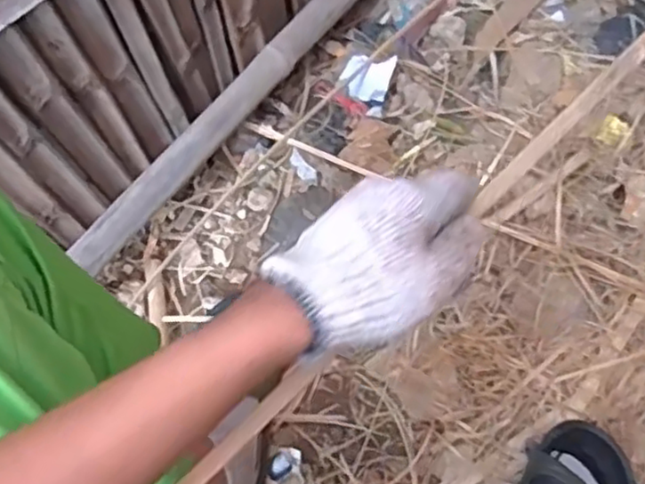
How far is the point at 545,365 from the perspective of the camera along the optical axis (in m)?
0.781

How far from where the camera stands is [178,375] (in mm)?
329

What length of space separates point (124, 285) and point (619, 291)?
603 millimetres

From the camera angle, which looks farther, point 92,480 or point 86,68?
point 86,68

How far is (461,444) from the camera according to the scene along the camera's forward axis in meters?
0.777

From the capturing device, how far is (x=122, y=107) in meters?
0.763

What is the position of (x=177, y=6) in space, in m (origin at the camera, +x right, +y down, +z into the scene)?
(-0.154, -0.249, 0.736)

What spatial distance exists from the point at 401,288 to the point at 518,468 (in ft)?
1.664

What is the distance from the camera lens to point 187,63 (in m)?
0.800

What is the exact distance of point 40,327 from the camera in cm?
41.8

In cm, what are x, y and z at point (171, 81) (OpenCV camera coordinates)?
(-17.4, -18.4, 79.5)

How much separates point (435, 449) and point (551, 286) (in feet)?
0.796

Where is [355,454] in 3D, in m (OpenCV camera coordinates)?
(0.039, 0.250, 0.795)

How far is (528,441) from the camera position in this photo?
2.550 ft

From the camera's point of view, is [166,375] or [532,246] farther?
[532,246]

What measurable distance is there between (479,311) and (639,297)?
0.606 feet

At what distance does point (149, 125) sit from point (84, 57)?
137 millimetres

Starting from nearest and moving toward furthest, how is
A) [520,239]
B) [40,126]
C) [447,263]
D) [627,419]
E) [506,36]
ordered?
1. [447,263]
2. [40,126]
3. [627,419]
4. [520,239]
5. [506,36]

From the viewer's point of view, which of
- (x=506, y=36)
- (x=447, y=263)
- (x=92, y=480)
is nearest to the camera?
(x=92, y=480)

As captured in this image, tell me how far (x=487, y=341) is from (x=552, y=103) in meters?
0.345

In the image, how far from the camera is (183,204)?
2.981ft

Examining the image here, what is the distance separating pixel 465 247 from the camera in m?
0.391

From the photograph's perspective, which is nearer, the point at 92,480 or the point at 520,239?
the point at 92,480
